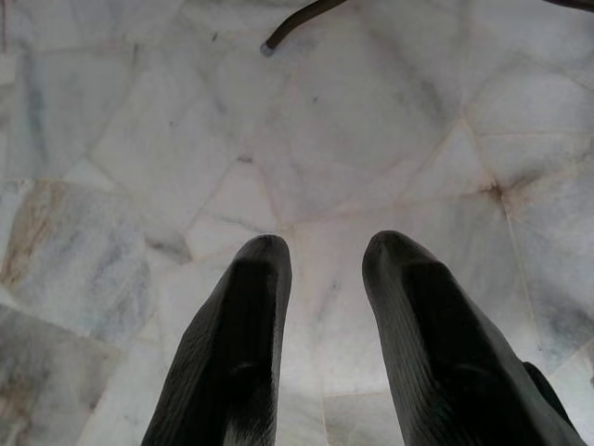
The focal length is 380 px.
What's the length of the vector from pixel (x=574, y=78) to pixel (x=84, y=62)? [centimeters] 101.6 centimeters
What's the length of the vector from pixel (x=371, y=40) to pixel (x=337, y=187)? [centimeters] 30.9 centimeters
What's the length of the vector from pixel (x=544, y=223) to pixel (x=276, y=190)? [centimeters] 47.7 centimeters
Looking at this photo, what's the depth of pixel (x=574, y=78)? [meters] 0.641 meters
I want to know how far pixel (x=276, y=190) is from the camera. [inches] 29.7 inches
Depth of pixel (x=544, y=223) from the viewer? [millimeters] 629 millimeters
